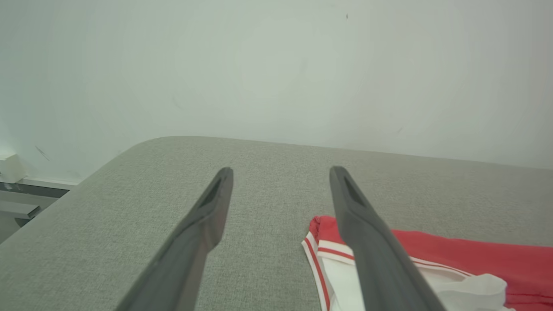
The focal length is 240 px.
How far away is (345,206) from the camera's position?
8.8cm

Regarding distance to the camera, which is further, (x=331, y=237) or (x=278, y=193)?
(x=278, y=193)

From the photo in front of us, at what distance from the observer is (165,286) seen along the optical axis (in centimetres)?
5.9

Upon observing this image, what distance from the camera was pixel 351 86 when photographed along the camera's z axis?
599 millimetres

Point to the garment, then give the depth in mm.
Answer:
(507, 257), 225 mm

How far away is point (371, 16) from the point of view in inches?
21.22

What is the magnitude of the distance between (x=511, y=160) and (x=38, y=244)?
0.98 m

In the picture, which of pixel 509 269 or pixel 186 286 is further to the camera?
pixel 509 269

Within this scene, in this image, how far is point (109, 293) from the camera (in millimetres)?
197

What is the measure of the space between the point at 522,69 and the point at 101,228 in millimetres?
875

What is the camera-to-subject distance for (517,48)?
21.07 inches

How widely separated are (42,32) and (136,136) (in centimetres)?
33.6

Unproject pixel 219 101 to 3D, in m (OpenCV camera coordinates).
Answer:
(-0.147, -0.141, 0.638)

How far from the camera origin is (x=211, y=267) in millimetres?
222

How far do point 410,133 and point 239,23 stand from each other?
500 mm

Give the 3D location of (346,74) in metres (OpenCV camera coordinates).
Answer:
(0.167, -0.195, 0.589)

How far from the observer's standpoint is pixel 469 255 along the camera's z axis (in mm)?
229

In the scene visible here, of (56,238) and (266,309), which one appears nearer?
(266,309)
